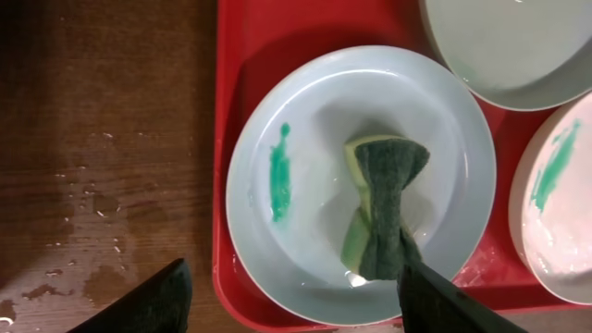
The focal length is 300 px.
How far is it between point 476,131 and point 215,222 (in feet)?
0.620

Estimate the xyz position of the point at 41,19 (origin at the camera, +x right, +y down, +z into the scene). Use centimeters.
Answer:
(-14.2, -8.2, 16.5)

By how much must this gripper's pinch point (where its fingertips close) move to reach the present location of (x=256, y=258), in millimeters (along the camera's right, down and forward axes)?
(-26, 26, 101)

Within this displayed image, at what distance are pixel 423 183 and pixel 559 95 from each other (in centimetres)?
12.0

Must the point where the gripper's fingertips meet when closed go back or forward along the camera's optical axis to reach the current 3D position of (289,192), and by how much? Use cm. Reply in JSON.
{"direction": "forward", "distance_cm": 10.9}

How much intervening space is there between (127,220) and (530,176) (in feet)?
0.958

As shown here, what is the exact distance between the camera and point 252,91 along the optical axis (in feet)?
0.628

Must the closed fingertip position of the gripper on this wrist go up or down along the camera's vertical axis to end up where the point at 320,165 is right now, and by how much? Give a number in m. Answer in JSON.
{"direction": "up", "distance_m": 0.035}

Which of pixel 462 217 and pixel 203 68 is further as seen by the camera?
pixel 462 217

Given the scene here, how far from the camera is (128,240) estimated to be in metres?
0.192

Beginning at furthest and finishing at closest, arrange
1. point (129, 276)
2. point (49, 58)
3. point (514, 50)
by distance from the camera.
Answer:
point (514, 50), point (129, 276), point (49, 58)

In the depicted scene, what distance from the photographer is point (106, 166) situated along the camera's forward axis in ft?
0.600

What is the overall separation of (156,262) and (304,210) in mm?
104

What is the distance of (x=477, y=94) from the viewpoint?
0.207 metres

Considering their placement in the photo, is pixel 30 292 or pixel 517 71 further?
pixel 517 71

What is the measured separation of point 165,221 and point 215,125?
0.072 meters

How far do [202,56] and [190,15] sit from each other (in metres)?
0.025

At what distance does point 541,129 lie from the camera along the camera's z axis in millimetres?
232

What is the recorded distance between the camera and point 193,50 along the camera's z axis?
182mm

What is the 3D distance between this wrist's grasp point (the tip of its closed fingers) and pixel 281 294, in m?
0.118

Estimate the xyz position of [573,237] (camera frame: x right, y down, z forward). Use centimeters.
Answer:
(24.4, 6.2, 26.2)

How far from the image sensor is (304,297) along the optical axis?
0.689 feet

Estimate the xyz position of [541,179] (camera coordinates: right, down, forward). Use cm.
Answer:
(20.1, 1.0, 24.5)

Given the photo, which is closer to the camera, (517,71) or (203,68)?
(203,68)

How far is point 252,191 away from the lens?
0.646 feet

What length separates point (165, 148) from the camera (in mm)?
188

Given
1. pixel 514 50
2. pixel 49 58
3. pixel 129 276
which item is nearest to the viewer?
pixel 49 58
